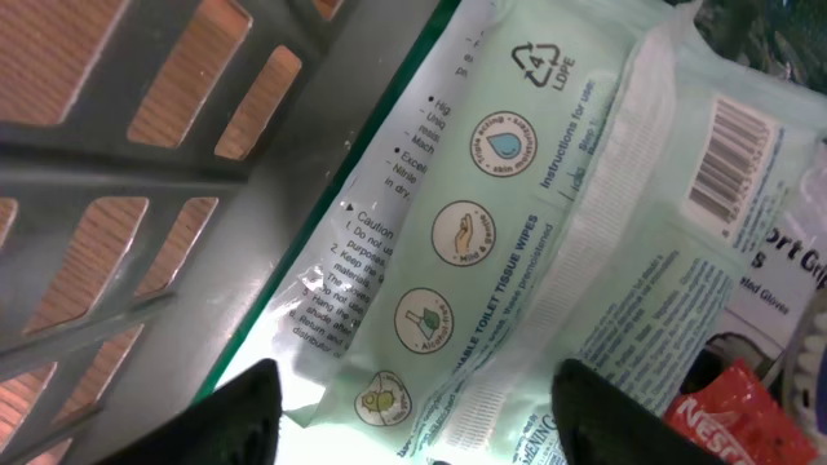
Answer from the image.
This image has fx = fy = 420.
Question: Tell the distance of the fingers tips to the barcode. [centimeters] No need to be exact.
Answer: 9 centimeters

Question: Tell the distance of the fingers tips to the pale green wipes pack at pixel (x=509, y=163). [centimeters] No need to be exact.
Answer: 5 centimeters

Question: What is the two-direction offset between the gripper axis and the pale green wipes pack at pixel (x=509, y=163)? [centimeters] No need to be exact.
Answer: right 2 centimeters, up 5 centimeters

